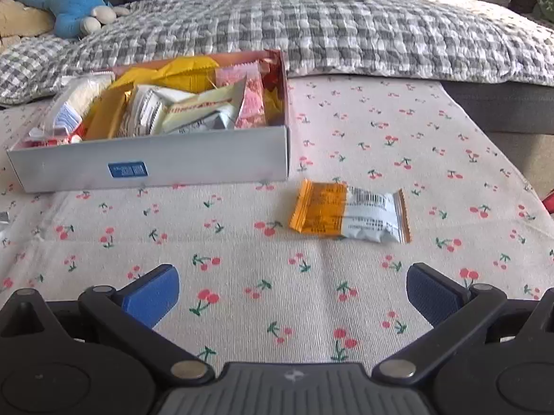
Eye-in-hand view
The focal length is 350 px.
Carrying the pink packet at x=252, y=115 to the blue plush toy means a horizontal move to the left in the frame.
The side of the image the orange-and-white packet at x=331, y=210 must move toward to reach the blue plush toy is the left.
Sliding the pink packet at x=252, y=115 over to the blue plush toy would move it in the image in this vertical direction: up.
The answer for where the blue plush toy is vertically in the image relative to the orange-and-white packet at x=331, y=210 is up.
